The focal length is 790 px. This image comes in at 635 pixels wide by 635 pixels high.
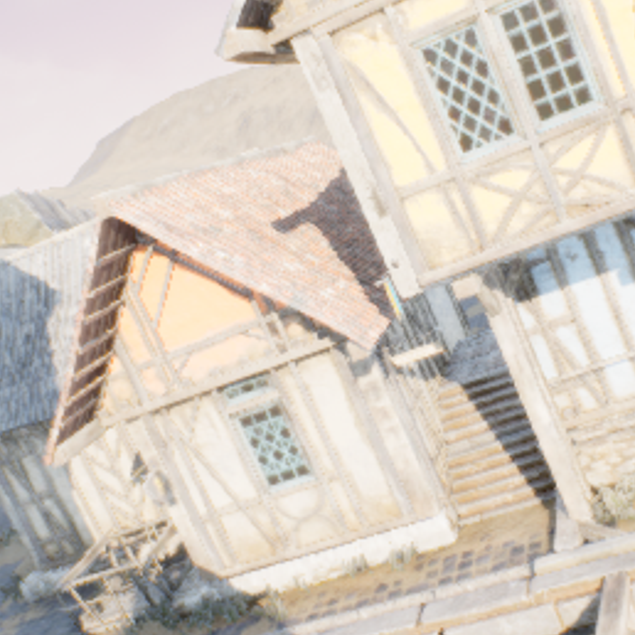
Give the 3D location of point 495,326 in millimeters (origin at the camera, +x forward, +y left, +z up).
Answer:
(9574, -2239, -73)

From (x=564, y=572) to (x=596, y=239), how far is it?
13.5 ft

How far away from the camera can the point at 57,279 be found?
1681 centimetres

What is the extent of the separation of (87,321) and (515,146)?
6.19m

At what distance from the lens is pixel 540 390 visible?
9.71 m

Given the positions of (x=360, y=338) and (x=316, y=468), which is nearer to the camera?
(x=360, y=338)

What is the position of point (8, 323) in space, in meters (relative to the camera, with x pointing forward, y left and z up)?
(17.08, 6.14, 0.00)

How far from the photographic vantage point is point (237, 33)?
7.48 m

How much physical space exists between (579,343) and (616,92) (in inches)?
158

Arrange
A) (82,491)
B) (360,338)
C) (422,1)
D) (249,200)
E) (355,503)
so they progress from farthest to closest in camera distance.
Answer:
1. (82,491)
2. (249,200)
3. (355,503)
4. (360,338)
5. (422,1)

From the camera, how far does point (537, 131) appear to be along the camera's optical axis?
7.72 m

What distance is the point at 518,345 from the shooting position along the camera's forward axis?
31.4 feet

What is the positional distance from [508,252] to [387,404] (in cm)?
382

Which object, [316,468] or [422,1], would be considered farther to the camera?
[316,468]

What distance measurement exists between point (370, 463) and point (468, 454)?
1726 millimetres

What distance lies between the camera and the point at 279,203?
13.3 metres

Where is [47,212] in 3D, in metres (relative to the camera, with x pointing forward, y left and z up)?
(45.99, 14.73, 6.14)

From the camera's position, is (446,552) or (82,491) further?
(82,491)

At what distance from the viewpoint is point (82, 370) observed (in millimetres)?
11413

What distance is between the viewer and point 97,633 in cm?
1419

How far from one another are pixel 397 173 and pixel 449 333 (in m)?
7.48

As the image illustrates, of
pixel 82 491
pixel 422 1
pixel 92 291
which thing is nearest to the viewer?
pixel 422 1

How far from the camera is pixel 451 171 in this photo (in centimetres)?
806
